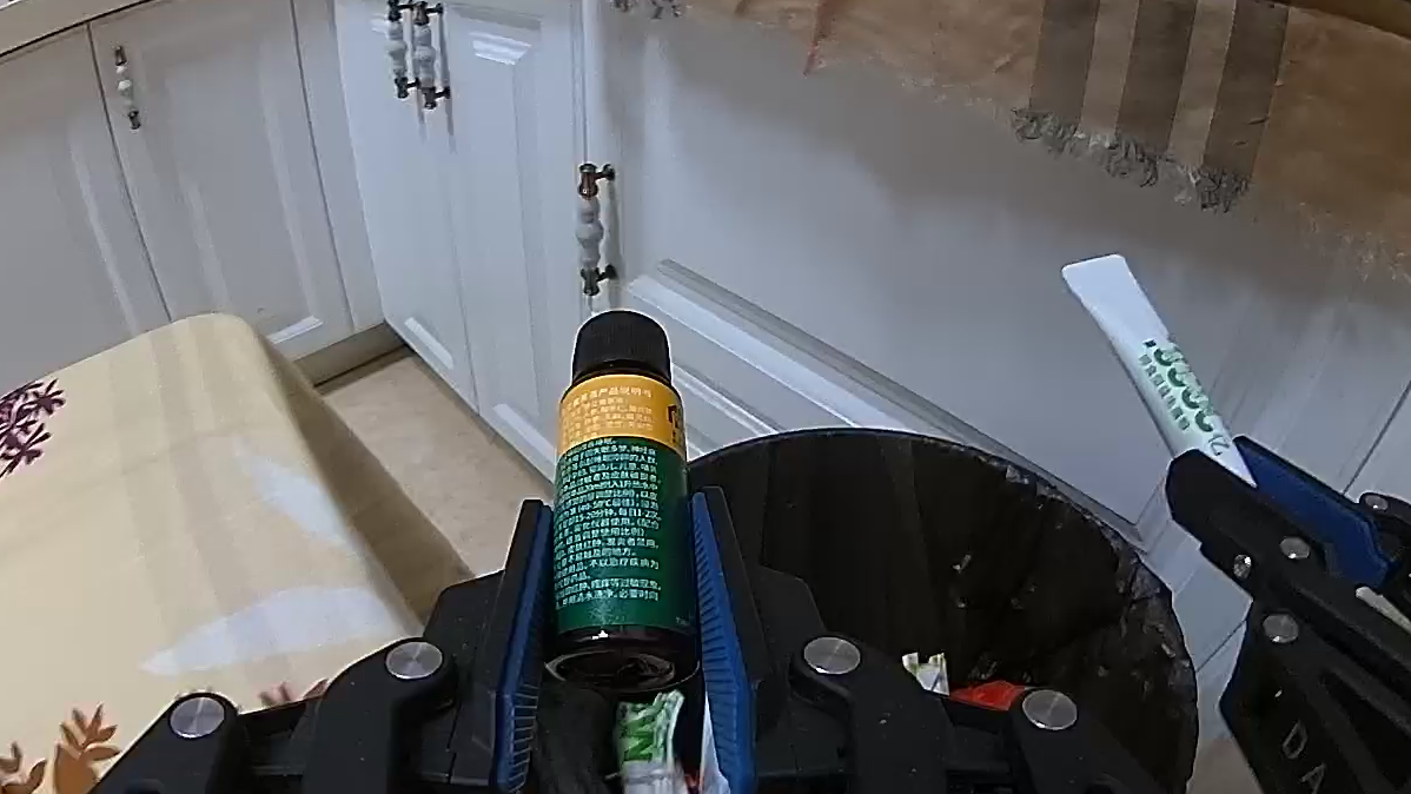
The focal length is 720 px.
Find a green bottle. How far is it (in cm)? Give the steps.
Location: (620, 516)
Opposite edges: (555, 501), (686, 506)
Size in the image = sqrt((686 - 555)^2 + (506 - 501)^2) = 131 px
Physical size: about 2.1 cm
Distance from the camera = focal length * physical size / size in the image = 720 * 2.1 / 131 = 11.5 cm
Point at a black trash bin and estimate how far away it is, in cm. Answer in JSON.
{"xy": [920, 542], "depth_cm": 34.1}
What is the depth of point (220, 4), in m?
0.788
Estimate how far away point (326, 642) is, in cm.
17.0
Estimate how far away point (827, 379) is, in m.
0.482
